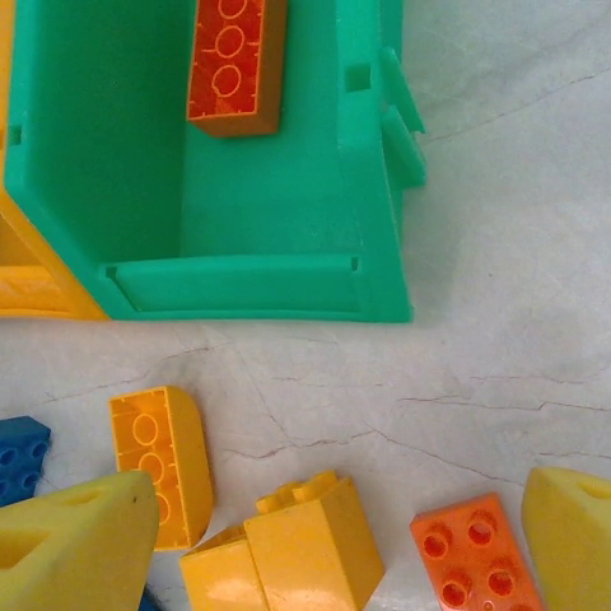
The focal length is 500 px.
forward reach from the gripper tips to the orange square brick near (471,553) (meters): 0.045
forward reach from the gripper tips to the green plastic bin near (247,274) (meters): 0.084
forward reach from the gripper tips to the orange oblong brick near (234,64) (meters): 0.151
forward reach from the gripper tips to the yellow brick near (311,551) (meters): 0.044
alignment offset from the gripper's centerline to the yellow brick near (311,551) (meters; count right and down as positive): (-0.008, 0.072)
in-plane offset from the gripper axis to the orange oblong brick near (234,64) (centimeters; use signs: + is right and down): (-4.0, -7.2)
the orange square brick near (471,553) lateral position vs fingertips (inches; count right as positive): 1.8
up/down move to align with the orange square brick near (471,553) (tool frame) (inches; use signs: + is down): 2.9
